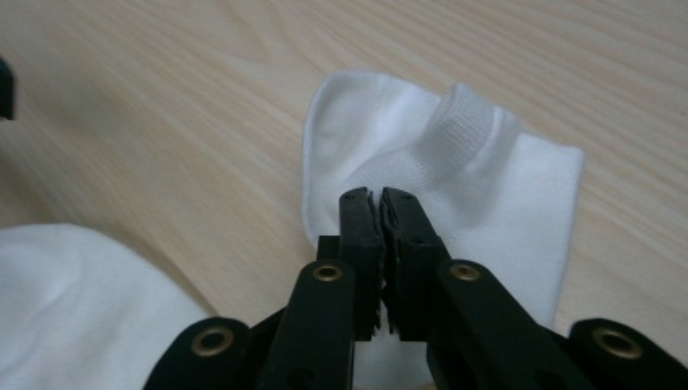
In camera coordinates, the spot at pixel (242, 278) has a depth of 11.9 cm.
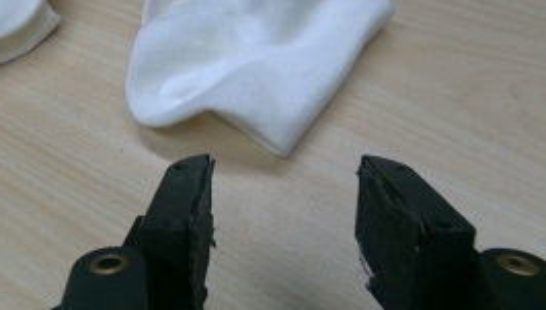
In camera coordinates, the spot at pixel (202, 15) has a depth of 17.0 cm.
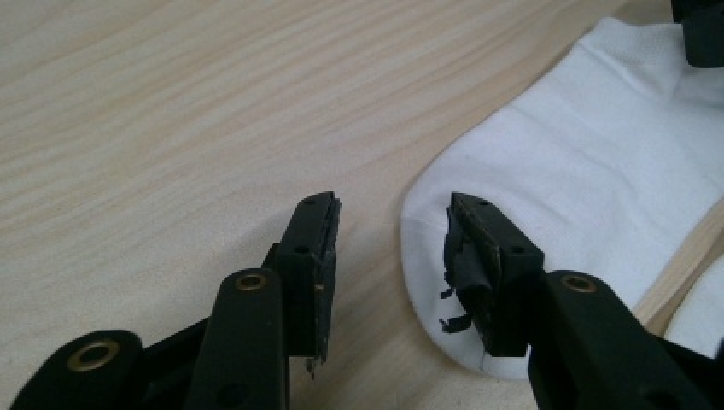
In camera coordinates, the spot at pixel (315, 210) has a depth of 8.4 cm.
